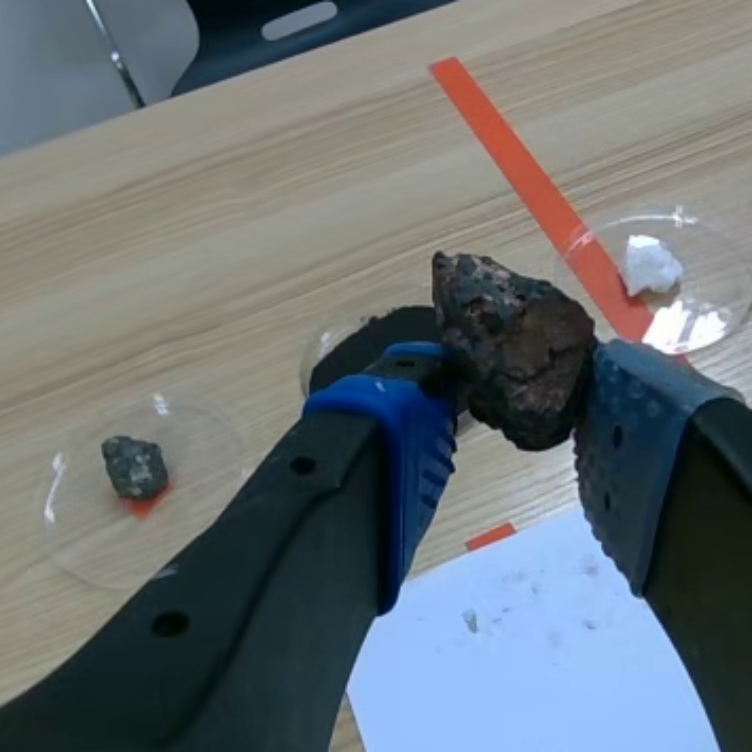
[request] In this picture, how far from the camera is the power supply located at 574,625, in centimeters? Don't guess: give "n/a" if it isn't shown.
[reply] n/a
